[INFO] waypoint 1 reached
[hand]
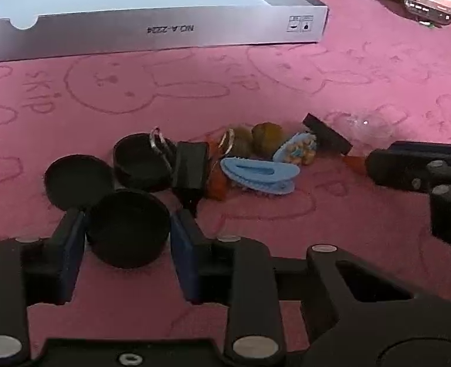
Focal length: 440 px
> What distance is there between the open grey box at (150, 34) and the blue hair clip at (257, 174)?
Approximately 163 millimeters
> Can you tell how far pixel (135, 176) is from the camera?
Approximately 206 millimeters
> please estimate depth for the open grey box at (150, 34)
Approximately 316 millimeters
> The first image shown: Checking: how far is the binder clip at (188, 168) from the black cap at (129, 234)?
Approximately 44 millimeters
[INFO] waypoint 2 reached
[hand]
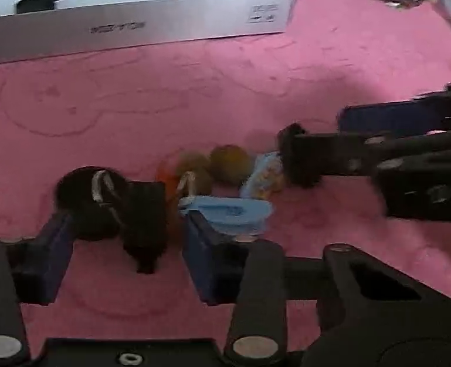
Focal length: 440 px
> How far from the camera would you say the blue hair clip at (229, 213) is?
Approximately 190 millimeters
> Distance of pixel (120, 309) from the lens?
Approximately 160 millimeters
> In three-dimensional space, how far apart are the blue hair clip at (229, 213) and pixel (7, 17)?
Approximately 179 millimeters
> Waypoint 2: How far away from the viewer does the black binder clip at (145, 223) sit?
Approximately 171 millimeters
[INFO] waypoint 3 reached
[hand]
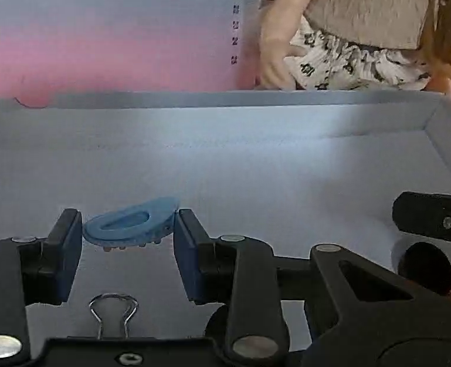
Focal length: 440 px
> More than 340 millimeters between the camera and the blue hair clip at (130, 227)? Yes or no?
No
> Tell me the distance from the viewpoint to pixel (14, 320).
Approximately 65 millimeters
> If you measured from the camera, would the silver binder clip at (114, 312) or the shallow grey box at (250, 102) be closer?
The silver binder clip
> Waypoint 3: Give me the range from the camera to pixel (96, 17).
Approximately 233 millimeters
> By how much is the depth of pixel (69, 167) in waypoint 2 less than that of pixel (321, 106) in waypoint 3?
45 millimeters
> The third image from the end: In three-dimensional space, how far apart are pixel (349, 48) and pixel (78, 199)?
Approximately 313 millimeters
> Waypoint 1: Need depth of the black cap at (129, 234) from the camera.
Approximately 165 millimeters
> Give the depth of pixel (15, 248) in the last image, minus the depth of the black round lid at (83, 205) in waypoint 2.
-85 millimeters
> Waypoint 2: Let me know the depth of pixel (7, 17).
Approximately 229 millimeters
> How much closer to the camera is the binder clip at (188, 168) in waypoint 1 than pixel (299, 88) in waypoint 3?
114 millimeters
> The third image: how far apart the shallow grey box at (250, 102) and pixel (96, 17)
Approximately 103 millimeters
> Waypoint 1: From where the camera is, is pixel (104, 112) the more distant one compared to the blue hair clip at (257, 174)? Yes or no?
Yes
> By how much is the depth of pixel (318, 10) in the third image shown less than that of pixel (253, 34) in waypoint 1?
70 millimeters
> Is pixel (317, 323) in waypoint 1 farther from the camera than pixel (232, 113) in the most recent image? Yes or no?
No
